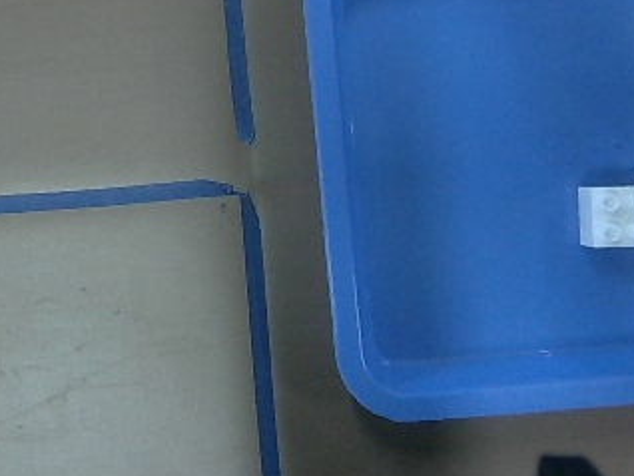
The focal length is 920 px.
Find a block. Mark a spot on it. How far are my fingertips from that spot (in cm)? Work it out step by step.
Where the fingertips would meet: pixel (258, 468), depth: about 16.0 cm
Block: pixel (613, 214), depth: about 49.1 cm
Forward = object depth - fingertip depth = 49.1 - 16.0 = 33.1 cm
Right of the fingertips: about 21.4 cm
Down from the fingertips: about -1.7 cm
Straight-line distance = sqrt(forward^2 + right^2 + down^2) = sqrt(33.1^2 + 21.4^2 + (-1.7)^2) = 39.5 cm
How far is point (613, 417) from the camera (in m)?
0.507
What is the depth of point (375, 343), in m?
0.510
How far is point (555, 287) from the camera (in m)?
0.510
